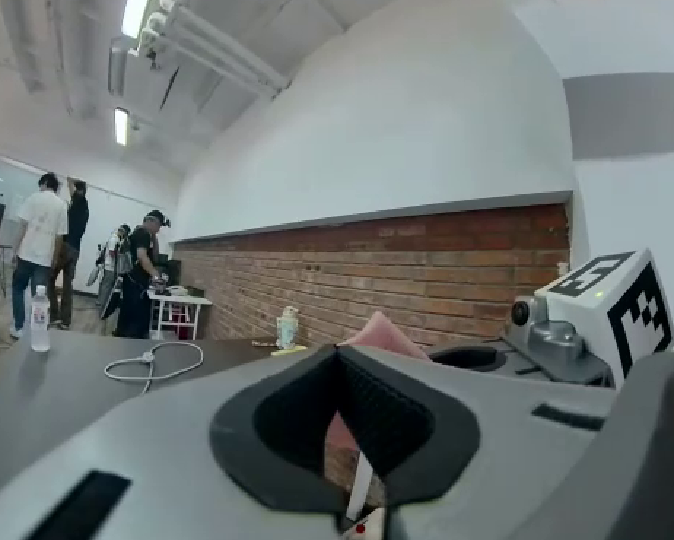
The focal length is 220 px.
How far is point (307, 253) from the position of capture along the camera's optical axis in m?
1.293

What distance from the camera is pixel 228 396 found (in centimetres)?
6.7

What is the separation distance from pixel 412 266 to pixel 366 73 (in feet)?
3.724

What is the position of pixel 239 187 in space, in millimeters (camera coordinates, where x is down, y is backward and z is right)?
(-735, -1812, -888)

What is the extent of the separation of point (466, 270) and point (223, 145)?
3.235 meters

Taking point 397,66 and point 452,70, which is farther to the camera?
point 397,66

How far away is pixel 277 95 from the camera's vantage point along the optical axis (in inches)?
67.79

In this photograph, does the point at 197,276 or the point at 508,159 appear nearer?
the point at 508,159

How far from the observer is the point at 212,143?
3.097 meters

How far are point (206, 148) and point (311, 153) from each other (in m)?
3.472

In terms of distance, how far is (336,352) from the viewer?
0.110 metres

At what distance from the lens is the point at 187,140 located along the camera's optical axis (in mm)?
3125

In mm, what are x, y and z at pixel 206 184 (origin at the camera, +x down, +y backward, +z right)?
(-1165, -2687, -1856)

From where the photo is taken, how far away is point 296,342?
4.117 ft

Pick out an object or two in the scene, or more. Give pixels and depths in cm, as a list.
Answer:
- cloth [377, 334]: 12.7 cm

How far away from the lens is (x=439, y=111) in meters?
0.696

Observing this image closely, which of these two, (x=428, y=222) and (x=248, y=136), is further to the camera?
(x=248, y=136)

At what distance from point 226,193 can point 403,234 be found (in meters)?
1.899
